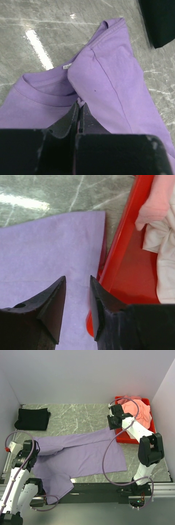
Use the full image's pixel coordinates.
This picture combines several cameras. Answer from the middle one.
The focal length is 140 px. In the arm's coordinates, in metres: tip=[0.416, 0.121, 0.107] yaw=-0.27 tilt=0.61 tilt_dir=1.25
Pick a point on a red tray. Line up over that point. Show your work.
Red tray: at (123, 248)
Where the gripper would land: (77, 258)
Offset right in the image ≈ 0.052 m
Offset up in the image ≈ 0.030 m
Image right, in the arm's axes = (cos(yaw), sin(yaw)) = (cos(-0.27), sin(-0.27)) = (0.964, -0.267)
Image up, in the arm's axes = (-sin(yaw), cos(yaw)) = (0.267, 0.964)
Move = offset right × image right + offset up × image up = 0.052 × (0.964, -0.267) + 0.030 × (0.267, 0.964) = (0.058, 0.015) m
Goal = tip + move = (0.416, 0.121) + (0.058, 0.015) = (0.474, 0.136) m
Length of the move = √(0.058² + 0.015²) = 0.060 m
Lined up before the move (within 0.02 m)? 0.060 ≥ 0.02, so no
